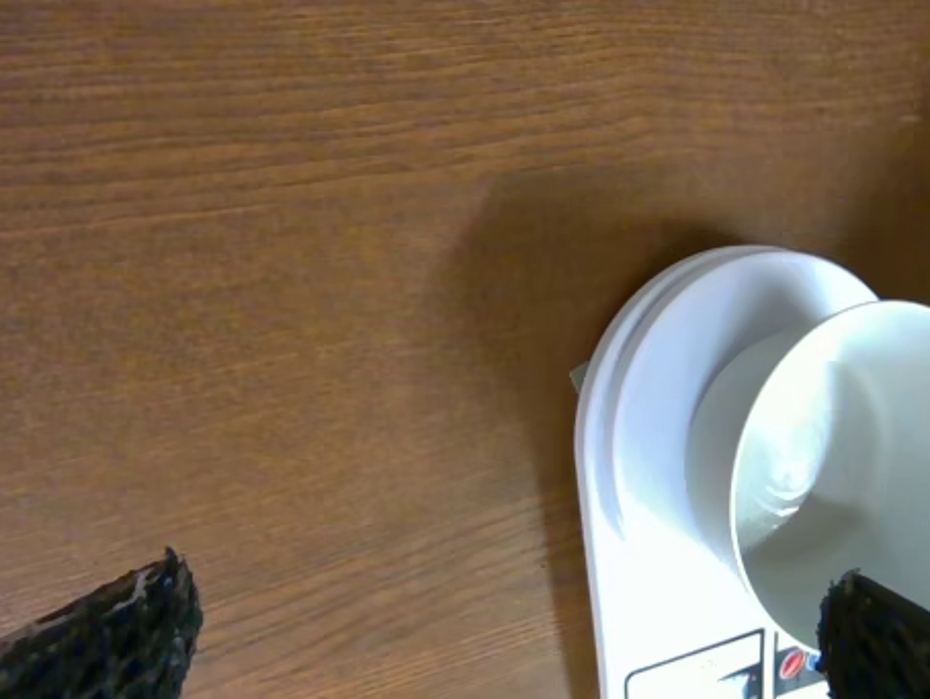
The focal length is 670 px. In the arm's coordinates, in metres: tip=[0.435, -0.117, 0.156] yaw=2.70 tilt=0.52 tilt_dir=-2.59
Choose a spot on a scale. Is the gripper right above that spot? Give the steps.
Scale: at (705, 675)
Where the gripper would land: (390, 445)
Offset right in the image ≈ 0.131 m
Offset up in the image ≈ -0.099 m
Image right, in the arm's axes = (cos(yaw), sin(yaw)) = (cos(2.70), sin(2.70)) = (-0.904, 0.427)
Image up, in the arm's axes = (-sin(yaw), cos(yaw)) = (-0.427, -0.904)
Move = offset right × image right + offset up × image up = 0.131 × (-0.904, 0.427) + (-0.099) × (-0.427, -0.904) = (-0.076, 0.145) m
Target = tip + move = (0.435, -0.117) + (-0.076, 0.145) = (0.359, 0.028) m
Distance to move = √((-0.076)² + 0.145²) = 0.164 m
Lined up (within 0.02 m)? 0.164 ≥ 0.02, so no
